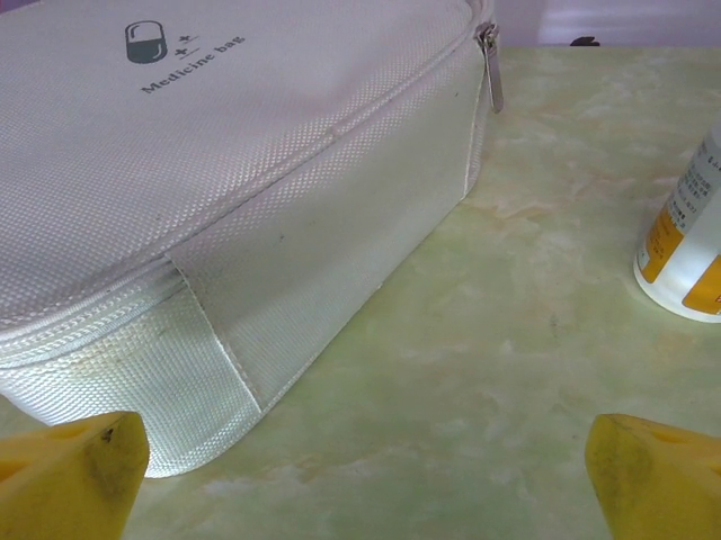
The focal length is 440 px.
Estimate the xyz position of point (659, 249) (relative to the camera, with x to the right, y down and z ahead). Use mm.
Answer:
(128, -9, 188)

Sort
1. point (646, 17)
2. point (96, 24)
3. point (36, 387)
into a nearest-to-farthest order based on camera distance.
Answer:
1. point (36, 387)
2. point (96, 24)
3. point (646, 17)

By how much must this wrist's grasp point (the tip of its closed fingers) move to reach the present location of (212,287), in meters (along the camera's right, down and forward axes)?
(-0.042, -0.025, 0.026)

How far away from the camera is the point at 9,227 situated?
0.387 ft

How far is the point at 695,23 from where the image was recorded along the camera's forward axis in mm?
364

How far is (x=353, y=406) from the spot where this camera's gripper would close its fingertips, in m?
0.085

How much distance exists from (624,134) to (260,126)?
0.833 ft

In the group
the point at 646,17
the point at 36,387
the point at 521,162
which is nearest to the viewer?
the point at 36,387

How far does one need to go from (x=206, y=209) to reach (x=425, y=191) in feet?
0.379

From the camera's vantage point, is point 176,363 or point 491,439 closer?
point 176,363

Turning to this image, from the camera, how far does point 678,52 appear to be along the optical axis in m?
0.358

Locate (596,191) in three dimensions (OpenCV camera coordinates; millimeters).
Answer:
(135, -45, 252)

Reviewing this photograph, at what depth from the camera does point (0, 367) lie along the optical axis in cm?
10.1

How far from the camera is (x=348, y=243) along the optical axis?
17.1 centimetres

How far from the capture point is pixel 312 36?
0.622 feet

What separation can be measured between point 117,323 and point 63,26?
0.191 metres

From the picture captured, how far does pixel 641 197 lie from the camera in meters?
0.246

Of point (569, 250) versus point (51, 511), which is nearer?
point (51, 511)

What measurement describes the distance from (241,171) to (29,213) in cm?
5.9

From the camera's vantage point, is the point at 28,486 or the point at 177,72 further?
the point at 177,72

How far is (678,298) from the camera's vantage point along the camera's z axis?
0.187 meters

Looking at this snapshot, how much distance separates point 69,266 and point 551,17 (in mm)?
415

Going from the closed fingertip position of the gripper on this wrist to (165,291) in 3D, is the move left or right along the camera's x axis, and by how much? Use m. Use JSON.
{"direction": "left", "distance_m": 0.050}

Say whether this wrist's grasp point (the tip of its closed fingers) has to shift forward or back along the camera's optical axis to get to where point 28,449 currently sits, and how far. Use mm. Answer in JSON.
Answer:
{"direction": "back", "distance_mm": 21}

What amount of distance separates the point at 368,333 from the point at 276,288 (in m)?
0.066

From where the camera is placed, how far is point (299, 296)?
0.158 meters

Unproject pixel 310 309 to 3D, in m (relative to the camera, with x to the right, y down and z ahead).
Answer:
(-0.019, 0.015, 0.169)
